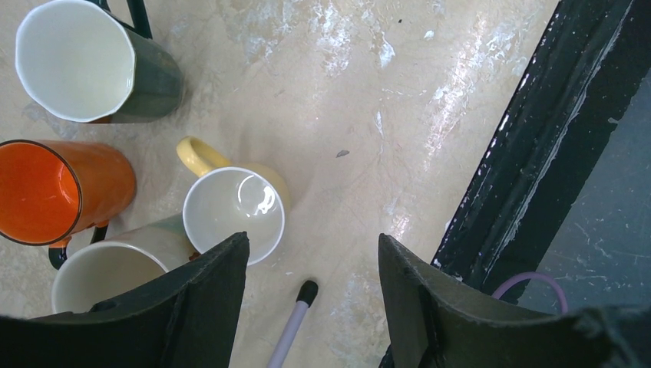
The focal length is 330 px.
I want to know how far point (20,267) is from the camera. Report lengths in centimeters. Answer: Approximately 37 cm
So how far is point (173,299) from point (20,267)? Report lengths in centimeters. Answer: Approximately 43 cm
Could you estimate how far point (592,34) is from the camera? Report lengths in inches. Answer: Approximately 13 in
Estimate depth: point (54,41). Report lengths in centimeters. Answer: Approximately 24 cm
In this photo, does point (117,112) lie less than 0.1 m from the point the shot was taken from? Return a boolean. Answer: False
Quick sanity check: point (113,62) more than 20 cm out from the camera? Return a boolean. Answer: True
